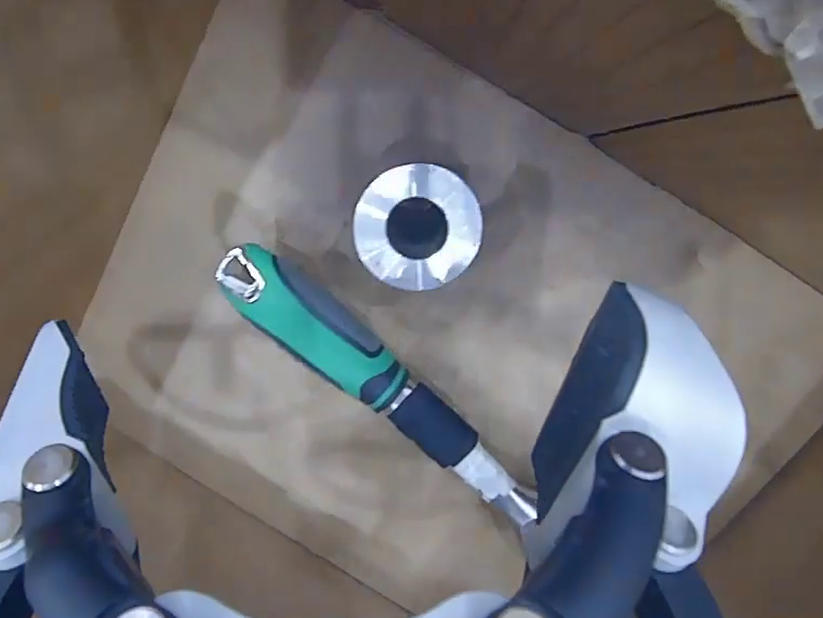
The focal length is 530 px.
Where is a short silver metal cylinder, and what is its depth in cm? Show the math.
Position in the image: (417, 221)
Opposite edges: (418, 162), (418, 291)
Size in pixels = 291 − 162 = 129 px
Real size ≈ 4.1 cm
Distance from the camera = focal length × real size ÷ size in pixels = 530 × 4.1 ÷ 129 = 16.8 cm
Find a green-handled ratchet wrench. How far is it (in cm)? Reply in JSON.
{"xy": [264, 289], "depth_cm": 20.4}
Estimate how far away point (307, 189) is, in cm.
21.6
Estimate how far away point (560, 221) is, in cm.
20.1
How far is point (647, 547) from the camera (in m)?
0.069
